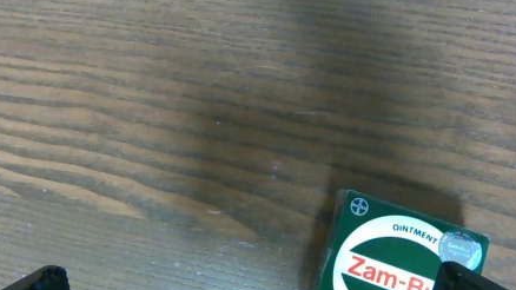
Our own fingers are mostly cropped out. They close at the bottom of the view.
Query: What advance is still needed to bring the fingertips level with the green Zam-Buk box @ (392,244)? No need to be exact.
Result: The gripper's remaining advance to be level with the green Zam-Buk box is 0.06 m.
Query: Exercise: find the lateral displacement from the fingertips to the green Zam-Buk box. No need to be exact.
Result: The sideways correction needed to align the end effector with the green Zam-Buk box is 0.06 m right.
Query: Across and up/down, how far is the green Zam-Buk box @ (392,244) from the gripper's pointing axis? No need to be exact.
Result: To line the gripper up with the green Zam-Buk box @ (392,244) in its own frame, it should move 0.06 m right and 0.04 m down.
